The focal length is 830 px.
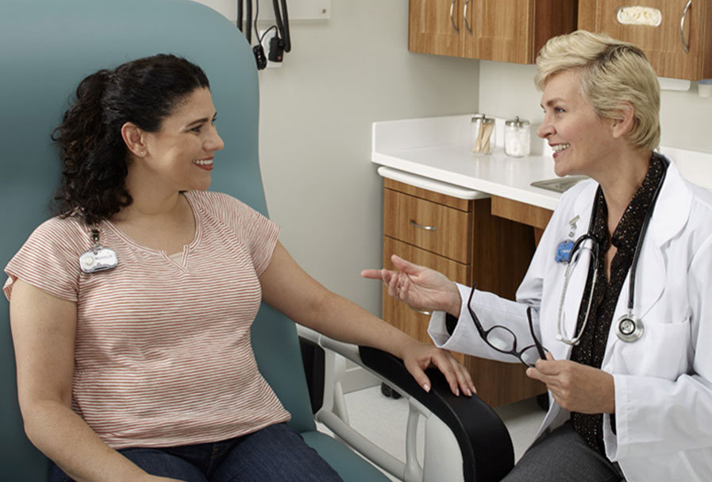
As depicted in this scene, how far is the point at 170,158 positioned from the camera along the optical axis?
1430 mm

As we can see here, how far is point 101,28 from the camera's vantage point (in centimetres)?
147

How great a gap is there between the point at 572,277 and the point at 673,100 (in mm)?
1202

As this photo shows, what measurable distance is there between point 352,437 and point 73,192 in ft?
2.27

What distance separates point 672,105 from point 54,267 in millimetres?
1921

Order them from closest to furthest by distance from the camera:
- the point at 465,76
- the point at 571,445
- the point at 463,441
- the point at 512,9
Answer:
1. the point at 463,441
2. the point at 571,445
3. the point at 512,9
4. the point at 465,76

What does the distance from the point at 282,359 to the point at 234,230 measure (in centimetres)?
29

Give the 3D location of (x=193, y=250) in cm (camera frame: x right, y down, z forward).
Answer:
(-29, 2, 147)

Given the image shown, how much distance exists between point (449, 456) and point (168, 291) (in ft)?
1.75

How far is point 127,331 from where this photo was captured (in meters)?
1.34

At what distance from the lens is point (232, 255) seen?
1508mm

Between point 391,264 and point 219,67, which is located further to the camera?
point 391,264

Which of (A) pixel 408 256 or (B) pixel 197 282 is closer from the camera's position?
(B) pixel 197 282

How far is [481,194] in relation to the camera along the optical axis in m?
2.53

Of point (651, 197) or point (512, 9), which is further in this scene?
point (512, 9)

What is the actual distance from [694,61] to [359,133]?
1.19m

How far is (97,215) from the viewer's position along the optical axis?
1411 mm

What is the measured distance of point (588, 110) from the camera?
4.97ft

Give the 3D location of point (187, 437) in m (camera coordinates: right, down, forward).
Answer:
(-0.28, 0.33, 1.38)

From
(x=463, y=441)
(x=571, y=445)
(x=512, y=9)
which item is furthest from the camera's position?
(x=512, y=9)

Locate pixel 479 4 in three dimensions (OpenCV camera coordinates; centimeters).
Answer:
(40, -76, 267)

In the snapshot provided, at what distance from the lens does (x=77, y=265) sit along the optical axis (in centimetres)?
135

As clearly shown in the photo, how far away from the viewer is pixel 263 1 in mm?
2564
